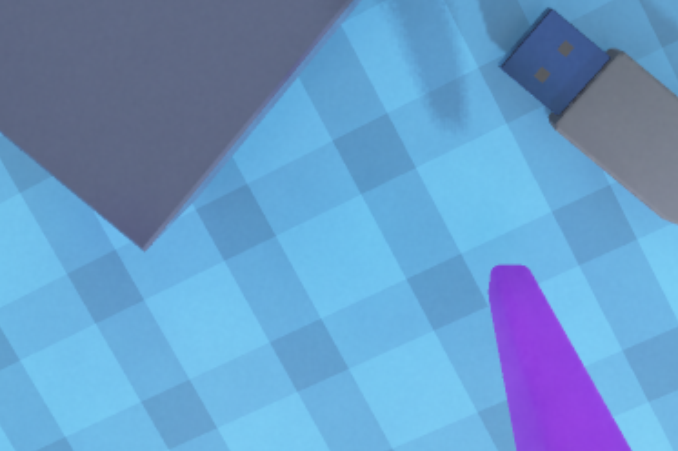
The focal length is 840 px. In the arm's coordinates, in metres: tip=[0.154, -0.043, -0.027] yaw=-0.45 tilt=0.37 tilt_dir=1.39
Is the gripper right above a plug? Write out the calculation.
Plug: at (628, 122)
Where the gripper would land: (250, 243)
Error right in the image ≈ 0.060 m
Error up in the image ≈ 0.025 m
Image right, in the arm's axes = (cos(yaw), sin(yaw)) = (cos(-0.45), sin(-0.45)) = (0.900, -0.435)
Image up, in the arm's axes = (-sin(yaw), cos(yaw)) = (0.435, 0.900)
Move = error right · image right + error up · image up = 0.060 · (0.900, -0.435) + 0.025 · (0.435, 0.900) = (0.065, -0.004) m
Target = tip + move = (0.154, -0.043) + (0.065, -0.004) = (0.219, -0.047) m
Distance to move = √(0.065² + (-0.004)²) = 0.065 m
Lined up (within 0.02 m)? 0.065 ≥ 0.02, so no
